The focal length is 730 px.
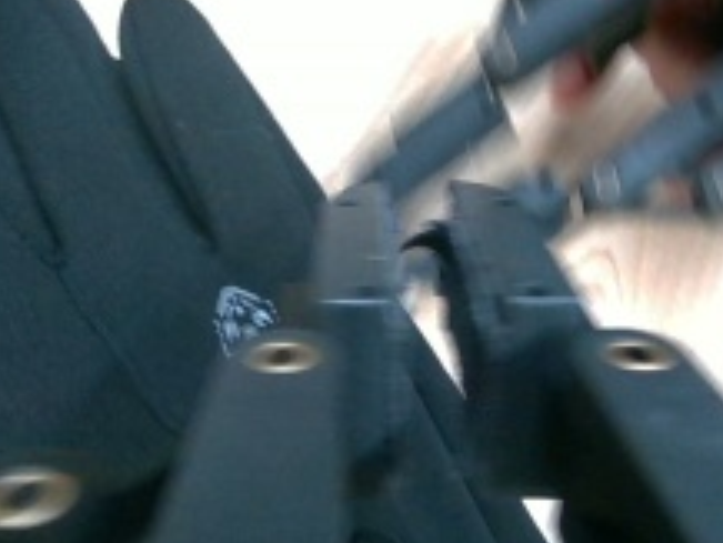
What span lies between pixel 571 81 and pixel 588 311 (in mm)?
163

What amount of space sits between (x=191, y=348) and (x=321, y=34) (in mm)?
105

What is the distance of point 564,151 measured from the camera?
0.759 feet

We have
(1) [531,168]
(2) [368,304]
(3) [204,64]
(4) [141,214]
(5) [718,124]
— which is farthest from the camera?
(1) [531,168]

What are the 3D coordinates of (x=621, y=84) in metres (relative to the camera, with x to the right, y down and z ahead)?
(0.093, -0.067, 0.257)

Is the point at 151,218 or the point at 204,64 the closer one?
the point at 151,218

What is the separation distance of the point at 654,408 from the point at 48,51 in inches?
6.38

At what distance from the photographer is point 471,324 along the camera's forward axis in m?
0.087

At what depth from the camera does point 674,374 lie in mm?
71

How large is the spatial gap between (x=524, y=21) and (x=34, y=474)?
0.134m

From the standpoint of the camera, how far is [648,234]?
223 millimetres

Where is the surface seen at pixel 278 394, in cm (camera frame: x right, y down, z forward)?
(-0.8, 1.2, 7.1)

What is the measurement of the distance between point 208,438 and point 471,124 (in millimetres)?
117

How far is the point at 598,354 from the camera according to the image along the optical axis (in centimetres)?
7.5

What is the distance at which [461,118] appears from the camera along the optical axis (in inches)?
6.43

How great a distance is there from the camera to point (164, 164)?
174 millimetres

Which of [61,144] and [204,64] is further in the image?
[204,64]

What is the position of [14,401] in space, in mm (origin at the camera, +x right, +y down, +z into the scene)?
(-63, 24, 132)

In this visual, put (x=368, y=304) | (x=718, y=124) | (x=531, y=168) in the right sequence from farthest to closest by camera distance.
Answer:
1. (x=531, y=168)
2. (x=718, y=124)
3. (x=368, y=304)

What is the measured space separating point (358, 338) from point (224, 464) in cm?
2.8

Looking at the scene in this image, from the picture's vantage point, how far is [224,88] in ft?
0.613

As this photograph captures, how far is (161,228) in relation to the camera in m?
0.165

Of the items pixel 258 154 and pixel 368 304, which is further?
pixel 258 154
